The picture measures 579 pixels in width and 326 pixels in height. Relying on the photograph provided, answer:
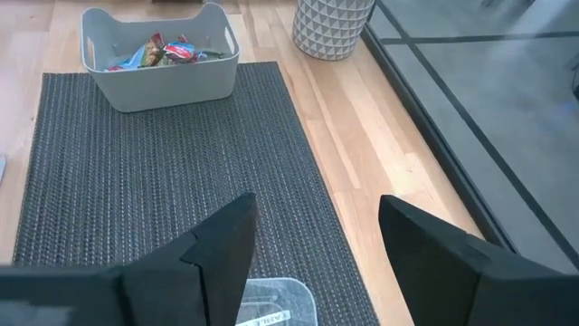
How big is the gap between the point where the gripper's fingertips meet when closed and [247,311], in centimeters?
25.1

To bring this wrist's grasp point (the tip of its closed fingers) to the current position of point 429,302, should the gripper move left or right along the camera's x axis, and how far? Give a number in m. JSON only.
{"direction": "right", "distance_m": 0.025}

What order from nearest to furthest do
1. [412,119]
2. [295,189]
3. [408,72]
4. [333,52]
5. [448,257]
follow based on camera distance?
[448,257] < [295,189] < [412,119] < [333,52] < [408,72]

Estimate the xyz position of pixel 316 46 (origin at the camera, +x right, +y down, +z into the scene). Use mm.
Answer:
(50, -211, 541)

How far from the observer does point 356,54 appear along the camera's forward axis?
0.59 m

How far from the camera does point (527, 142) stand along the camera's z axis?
1.68 meters

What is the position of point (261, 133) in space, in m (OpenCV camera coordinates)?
(-0.040, -0.041, 0.442)

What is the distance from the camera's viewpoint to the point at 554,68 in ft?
7.12

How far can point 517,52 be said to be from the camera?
2342mm

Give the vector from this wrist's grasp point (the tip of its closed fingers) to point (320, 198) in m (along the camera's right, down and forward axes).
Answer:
(0.033, 0.032, 0.290)

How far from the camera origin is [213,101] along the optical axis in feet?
1.51

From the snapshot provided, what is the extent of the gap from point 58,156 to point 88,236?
121mm

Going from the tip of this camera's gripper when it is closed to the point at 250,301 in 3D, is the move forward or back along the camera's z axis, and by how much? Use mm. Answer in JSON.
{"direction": "forward", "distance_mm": 206}

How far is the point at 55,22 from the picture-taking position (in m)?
0.49

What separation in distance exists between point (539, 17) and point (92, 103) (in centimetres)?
382.1

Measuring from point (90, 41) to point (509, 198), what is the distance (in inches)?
69.28

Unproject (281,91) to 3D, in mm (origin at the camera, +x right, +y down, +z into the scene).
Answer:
(-12, -117, 497)

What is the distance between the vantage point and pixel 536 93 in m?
1.97

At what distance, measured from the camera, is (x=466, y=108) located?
1859 mm

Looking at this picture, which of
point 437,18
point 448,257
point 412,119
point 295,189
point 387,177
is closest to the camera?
point 448,257

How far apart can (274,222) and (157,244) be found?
13.7 cm

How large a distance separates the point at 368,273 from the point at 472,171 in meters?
1.44

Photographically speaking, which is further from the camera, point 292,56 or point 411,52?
point 411,52

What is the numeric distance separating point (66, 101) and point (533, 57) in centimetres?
306.2

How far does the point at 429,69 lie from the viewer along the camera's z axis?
202.8 cm

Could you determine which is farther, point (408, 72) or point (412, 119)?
point (408, 72)

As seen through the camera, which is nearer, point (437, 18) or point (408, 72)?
point (408, 72)
